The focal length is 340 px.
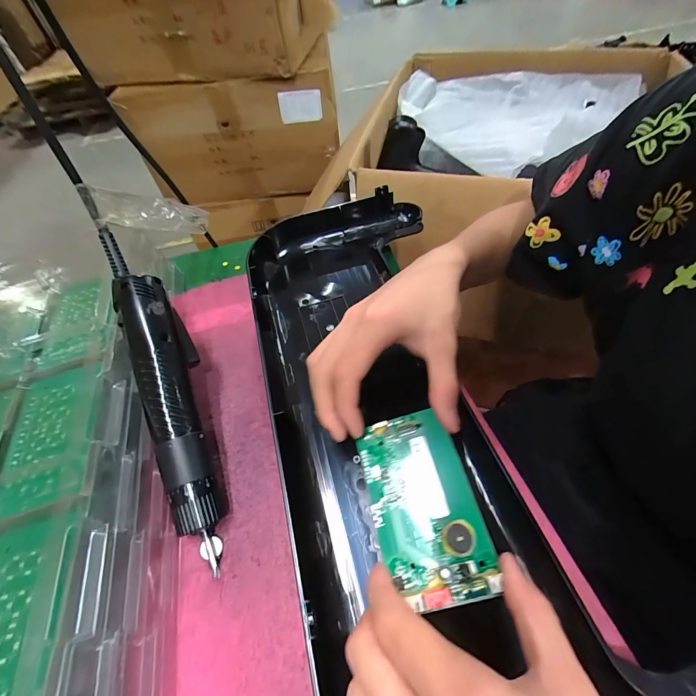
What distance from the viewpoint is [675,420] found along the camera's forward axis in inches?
10.50

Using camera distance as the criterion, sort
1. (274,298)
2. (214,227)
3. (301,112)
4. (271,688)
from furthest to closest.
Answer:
(214,227)
(301,112)
(274,298)
(271,688)

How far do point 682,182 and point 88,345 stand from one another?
1.454 feet

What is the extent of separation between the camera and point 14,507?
0.215 metres

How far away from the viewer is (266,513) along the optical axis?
0.816ft

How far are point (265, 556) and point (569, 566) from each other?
194mm

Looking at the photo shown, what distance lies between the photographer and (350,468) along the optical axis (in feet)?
0.835

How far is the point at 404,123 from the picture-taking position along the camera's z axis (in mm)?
491

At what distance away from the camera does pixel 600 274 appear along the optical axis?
279 mm

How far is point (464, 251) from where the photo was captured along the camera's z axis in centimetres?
27.6

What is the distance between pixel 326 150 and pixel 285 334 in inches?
30.09

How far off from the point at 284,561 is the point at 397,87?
0.801 m

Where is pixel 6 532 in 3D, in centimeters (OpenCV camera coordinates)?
(-20.6, 11.1, 20.8)

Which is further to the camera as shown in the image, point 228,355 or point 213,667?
point 228,355

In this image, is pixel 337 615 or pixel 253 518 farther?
pixel 253 518

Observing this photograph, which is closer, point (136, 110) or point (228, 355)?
point (228, 355)

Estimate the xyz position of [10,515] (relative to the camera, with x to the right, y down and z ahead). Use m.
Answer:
(-0.208, 0.103, 0.212)

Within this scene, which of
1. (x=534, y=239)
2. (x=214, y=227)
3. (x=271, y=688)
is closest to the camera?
(x=271, y=688)

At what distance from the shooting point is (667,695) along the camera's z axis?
0.528 feet

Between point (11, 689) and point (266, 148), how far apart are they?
1015 mm

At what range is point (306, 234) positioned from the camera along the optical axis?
41.9 centimetres

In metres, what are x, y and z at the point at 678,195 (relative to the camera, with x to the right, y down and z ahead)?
(0.208, -0.096, 0.218)
